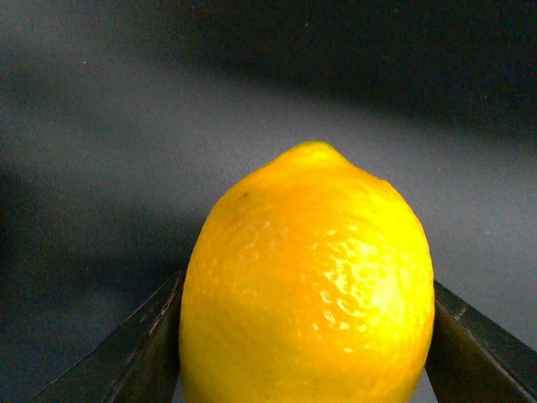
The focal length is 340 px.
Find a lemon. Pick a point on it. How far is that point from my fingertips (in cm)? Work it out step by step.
Where the fingertips would meet: pixel (295, 280), depth: about 10.0 cm
Lemon: pixel (308, 301), depth: about 6.1 cm
Ahead = object depth - fingertip depth = 6.1 - 10.0 = -3.9 cm
Right of the fingertips: about -0.1 cm
Down from the fingertips: about -0.5 cm
Total distance = sqrt(ahead^2 + right^2 + down^2) = sqrt((-3.9)^2 + (-0.1)^2 + (-0.5)^2) = 3.9 cm
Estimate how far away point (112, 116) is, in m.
0.121
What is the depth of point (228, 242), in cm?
6.8
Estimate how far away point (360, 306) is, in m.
0.061
